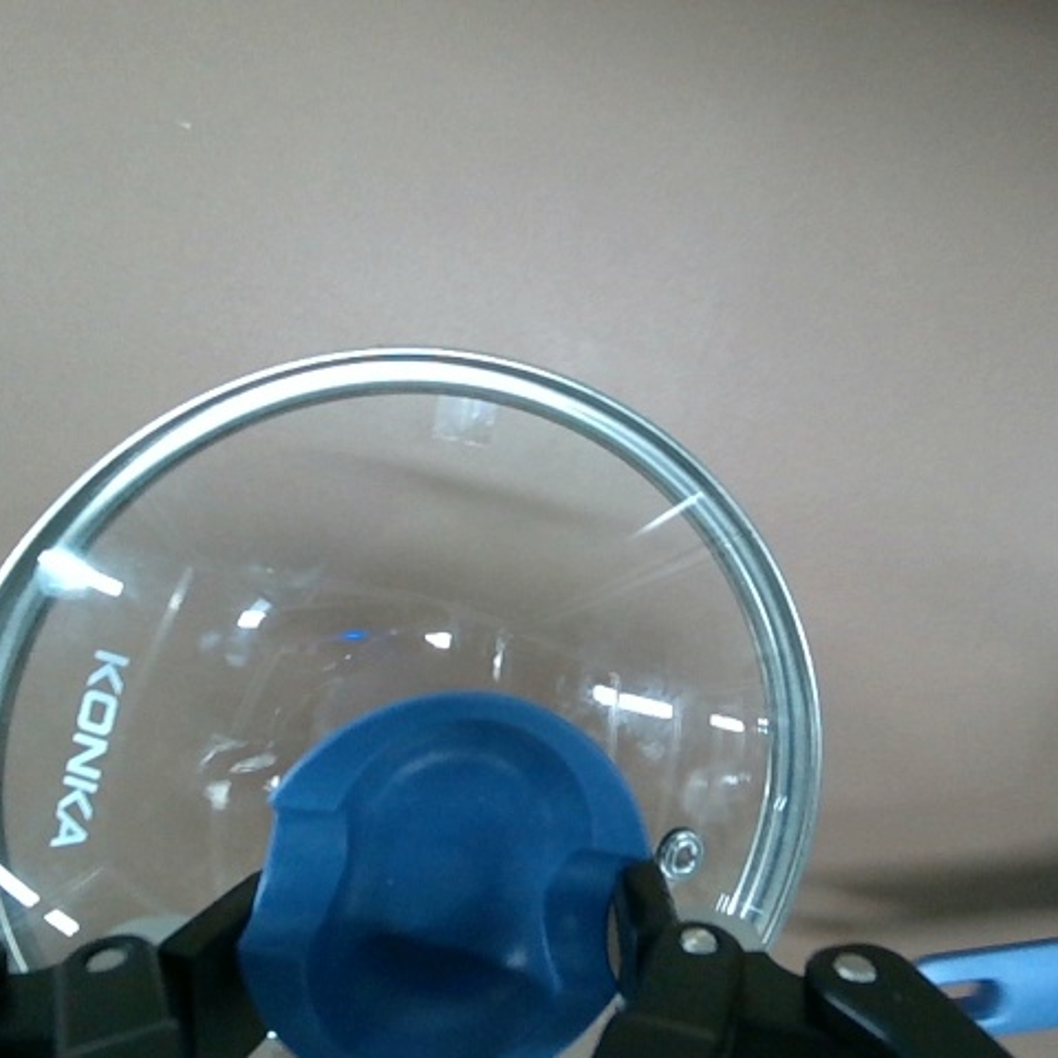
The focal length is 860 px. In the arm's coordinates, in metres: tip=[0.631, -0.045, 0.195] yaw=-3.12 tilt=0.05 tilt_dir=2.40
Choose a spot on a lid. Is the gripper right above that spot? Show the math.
Lid: at (340, 538)
Spot straight below the gripper: (466, 861)
Offset right in the image ≈ -0.056 m
Offset up in the image ≈ 0.041 m
Image right, in the arm's axes = (cos(yaw), sin(yaw)) = (cos(-3.12), sin(-3.12)) = (-1.000, -0.022)
Image up, in the arm's axes = (-sin(yaw), cos(yaw)) = (0.022, -1.000)
Move = offset right · image right + offset up · image up = -0.056 · (-1.000, -0.022) + 0.041 · (0.022, -1.000) = (0.057, -0.040) m
Target = tip + move = (0.631, -0.045) + (0.057, -0.040) = (0.688, -0.085) m
Length of the move = √(0.057² + (-0.040)²) = 0.070 m
Lined up (within 0.02 m)? 0.070 ≥ 0.02, so no
